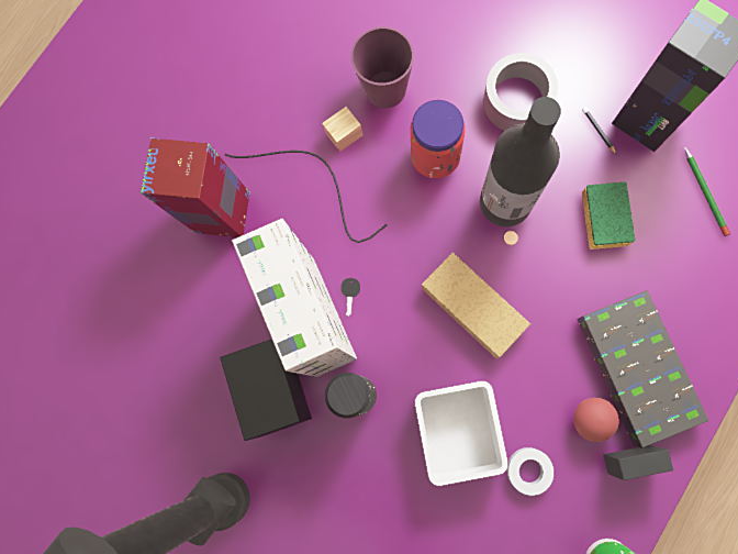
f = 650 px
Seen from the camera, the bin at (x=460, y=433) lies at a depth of 86.7 cm.
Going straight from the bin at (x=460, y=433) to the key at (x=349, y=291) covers 24.7 cm.
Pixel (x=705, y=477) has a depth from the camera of 145.0 cm.
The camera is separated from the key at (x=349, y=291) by 91.4 cm.
